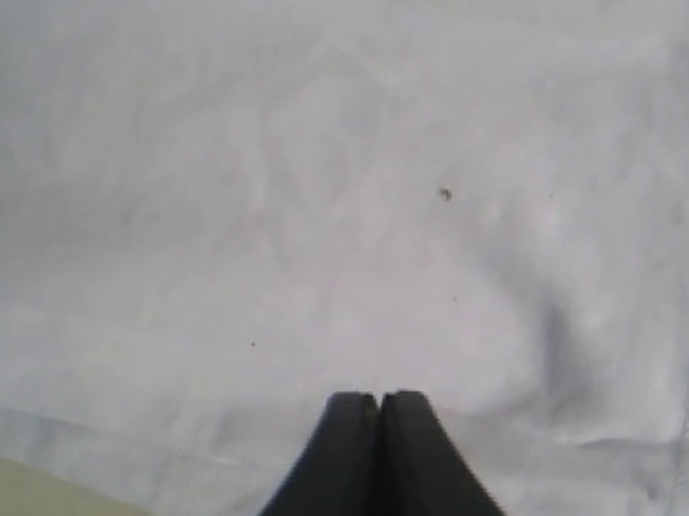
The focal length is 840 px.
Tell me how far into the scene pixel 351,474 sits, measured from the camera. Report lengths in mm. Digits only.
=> 93
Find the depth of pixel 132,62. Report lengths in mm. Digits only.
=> 218
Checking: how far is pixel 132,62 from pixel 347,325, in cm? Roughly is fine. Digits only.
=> 9
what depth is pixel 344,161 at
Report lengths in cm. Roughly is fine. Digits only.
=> 21
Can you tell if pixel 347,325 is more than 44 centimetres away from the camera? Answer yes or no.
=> no
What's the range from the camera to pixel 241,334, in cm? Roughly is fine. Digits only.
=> 22
